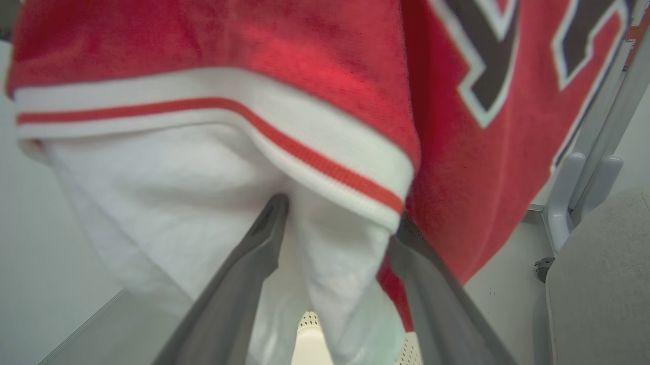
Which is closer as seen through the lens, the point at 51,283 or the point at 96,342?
the point at 51,283

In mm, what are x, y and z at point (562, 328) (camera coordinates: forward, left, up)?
(326, -330, -202)

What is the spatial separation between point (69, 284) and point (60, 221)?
181 millimetres

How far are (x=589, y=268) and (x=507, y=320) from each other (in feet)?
0.83

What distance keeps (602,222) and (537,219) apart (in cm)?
42.9

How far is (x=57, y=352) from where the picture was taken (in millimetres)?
505

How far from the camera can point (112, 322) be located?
2.012 ft

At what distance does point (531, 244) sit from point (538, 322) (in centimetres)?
21.7

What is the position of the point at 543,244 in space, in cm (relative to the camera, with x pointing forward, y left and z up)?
(61.6, -55.7, -15.7)

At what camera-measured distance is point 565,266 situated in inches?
14.44

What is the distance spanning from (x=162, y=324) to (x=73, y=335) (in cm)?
22.5

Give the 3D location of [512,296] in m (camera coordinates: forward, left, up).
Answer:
(0.529, -0.409, -0.248)

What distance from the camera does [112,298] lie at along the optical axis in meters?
0.66

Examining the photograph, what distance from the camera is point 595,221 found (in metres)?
0.34

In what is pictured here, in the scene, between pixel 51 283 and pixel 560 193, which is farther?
pixel 560 193

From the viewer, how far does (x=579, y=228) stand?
369mm

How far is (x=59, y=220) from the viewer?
1.427ft

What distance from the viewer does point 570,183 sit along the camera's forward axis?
56.3 centimetres

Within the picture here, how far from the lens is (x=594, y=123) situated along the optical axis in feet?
1.62

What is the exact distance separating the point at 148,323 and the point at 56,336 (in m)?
0.18
